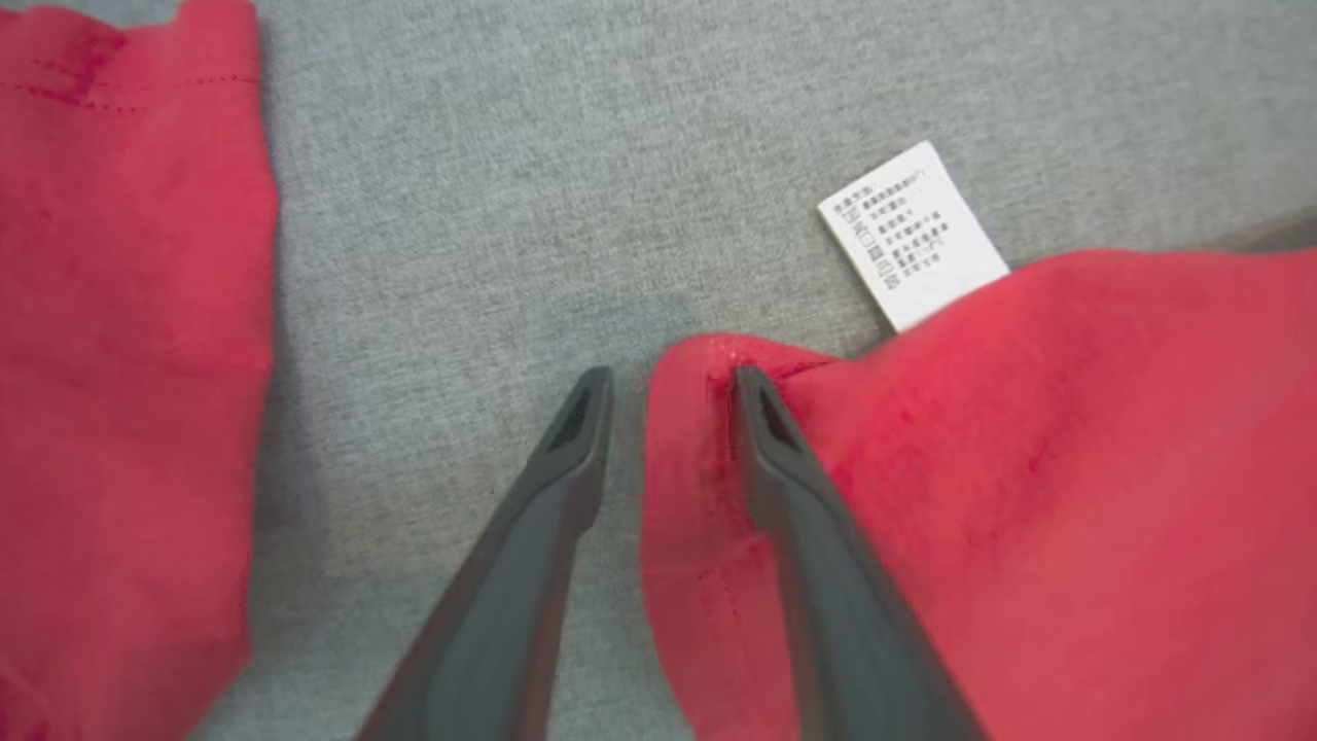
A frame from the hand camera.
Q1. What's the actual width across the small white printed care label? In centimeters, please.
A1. 2.7cm wide.

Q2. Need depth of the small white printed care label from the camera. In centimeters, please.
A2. It's roughly 10.5cm from the lens.

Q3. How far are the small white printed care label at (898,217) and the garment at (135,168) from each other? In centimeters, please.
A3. It's about 15.4cm.

